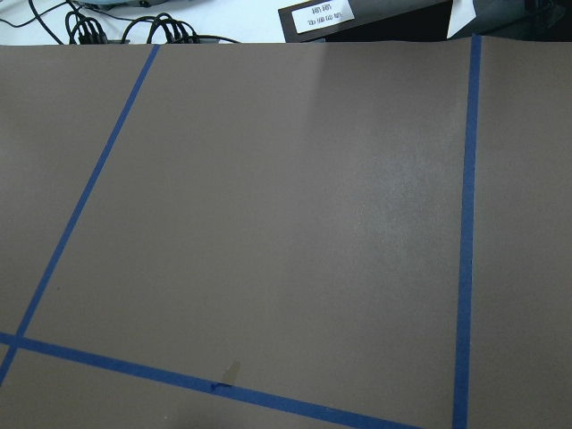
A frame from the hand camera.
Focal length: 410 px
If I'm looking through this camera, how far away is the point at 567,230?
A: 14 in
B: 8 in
A
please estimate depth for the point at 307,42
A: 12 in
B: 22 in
B
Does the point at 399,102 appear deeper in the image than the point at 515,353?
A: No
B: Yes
B
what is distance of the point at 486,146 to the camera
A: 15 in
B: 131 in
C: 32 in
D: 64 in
A
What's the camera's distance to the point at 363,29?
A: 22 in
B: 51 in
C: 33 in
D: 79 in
A
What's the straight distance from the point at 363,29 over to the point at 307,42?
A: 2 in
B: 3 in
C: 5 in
B
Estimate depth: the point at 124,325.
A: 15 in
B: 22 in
A
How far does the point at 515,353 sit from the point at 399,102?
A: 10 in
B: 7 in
A
